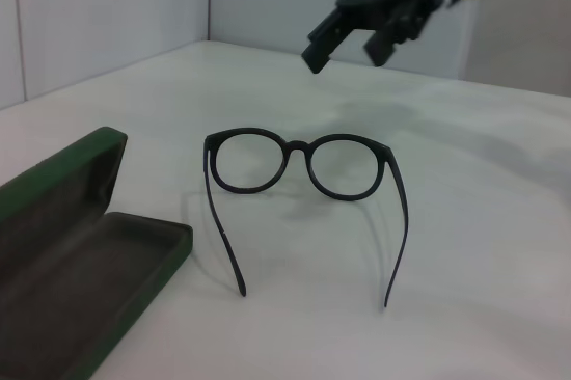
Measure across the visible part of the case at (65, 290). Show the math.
Actual size: about 9.9 cm
Edge pixels: (2, 186), (106, 356)
Apparent size = sqrt((106 - 2)^2 + (356 - 186)^2) = 199 px
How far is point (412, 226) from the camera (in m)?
0.47
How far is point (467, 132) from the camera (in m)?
0.67
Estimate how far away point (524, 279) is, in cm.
41.6
